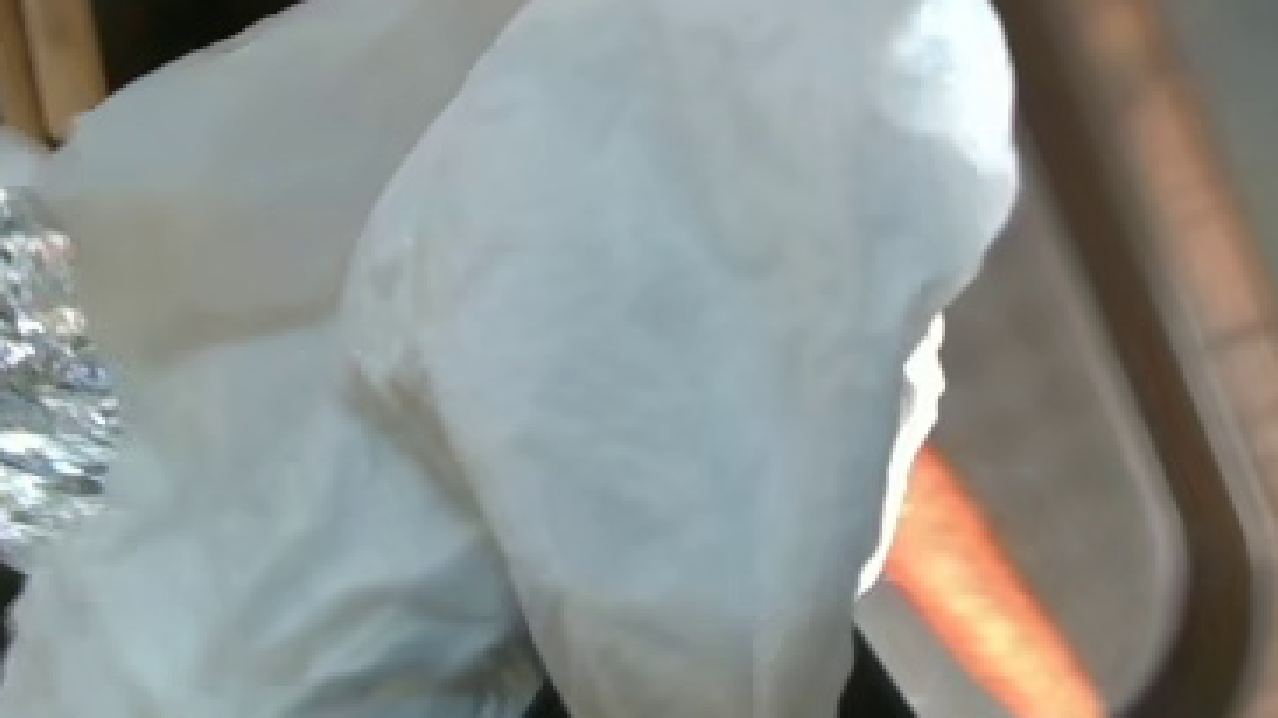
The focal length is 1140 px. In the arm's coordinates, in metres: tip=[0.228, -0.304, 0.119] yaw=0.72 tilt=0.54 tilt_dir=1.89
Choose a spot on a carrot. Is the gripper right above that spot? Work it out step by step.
Carrot: pixel (950, 569)
Spot straight below the gripper: (550, 398)
Offset right in the picture ≈ 0.070 m
Offset up in the picture ≈ -0.029 m
Picture right, in the arm's axes = (cos(yaw), sin(yaw)) = (cos(0.72), sin(0.72)) = (0.752, 0.659)
Picture up, in the arm's axes = (-sin(yaw), cos(yaw)) = (-0.659, 0.752)
Move = offset right · picture right + offset up · picture up = 0.070 · (0.752, 0.659) + (-0.029) · (-0.659, 0.752) = (0.072, 0.024) m
Goal = tip + move = (0.228, -0.304) + (0.072, 0.024) = (0.300, -0.280) m
Length of the move = √(0.072² + 0.024²) = 0.076 m
Lined up (within 0.02 m)? 0.076 ≥ 0.02, so no
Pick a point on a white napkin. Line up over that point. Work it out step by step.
White napkin: pixel (582, 316)
Spot straight below the gripper: (550, 398)
Offset right in the picture ≈ -0.010 m, after correcting for the viewing angle (in raw pixels, the point is right of the landing spot)
Offset up in the picture ≈ 0.023 m
Picture right, in the arm's axes = (cos(yaw), sin(yaw)) = (cos(0.72), sin(0.72)) = (0.752, 0.659)
Picture up, in the arm's axes = (-sin(yaw), cos(yaw)) = (-0.659, 0.752)
Move = offset right · picture right + offset up · picture up = -0.010 · (0.752, 0.659) + 0.023 · (-0.659, 0.752) = (-0.023, 0.011) m
Goal = tip + move = (0.228, -0.304) + (-0.023, 0.011) = (0.205, -0.293) m
Length of the move = √((-0.023)² + 0.011²) = 0.025 m
Lined up already (within 0.02 m)? 0.025 ≥ 0.02, so no
